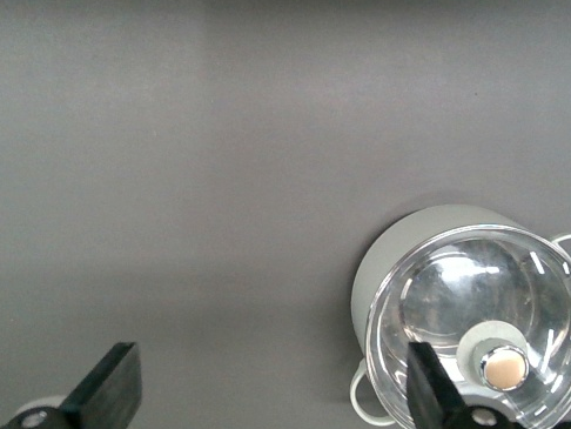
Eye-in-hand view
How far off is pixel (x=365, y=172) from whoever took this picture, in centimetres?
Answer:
From the viewpoint of this photo, pixel (x=365, y=172) is 57.1 centimetres away.
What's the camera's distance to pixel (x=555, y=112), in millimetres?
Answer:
Seen from the camera, pixel (x=555, y=112) lies at a depth of 551 millimetres.
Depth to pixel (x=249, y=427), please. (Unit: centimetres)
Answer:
From where the picture was taken, pixel (x=249, y=427) is about 63.2 centimetres away.
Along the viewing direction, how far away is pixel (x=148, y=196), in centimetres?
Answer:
From the lens, pixel (x=148, y=196) is about 58.4 centimetres away.
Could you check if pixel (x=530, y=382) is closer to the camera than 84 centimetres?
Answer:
yep
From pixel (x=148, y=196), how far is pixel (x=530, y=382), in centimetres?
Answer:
The distance from pixel (x=148, y=196) to pixel (x=530, y=382) is 49.8 centimetres.
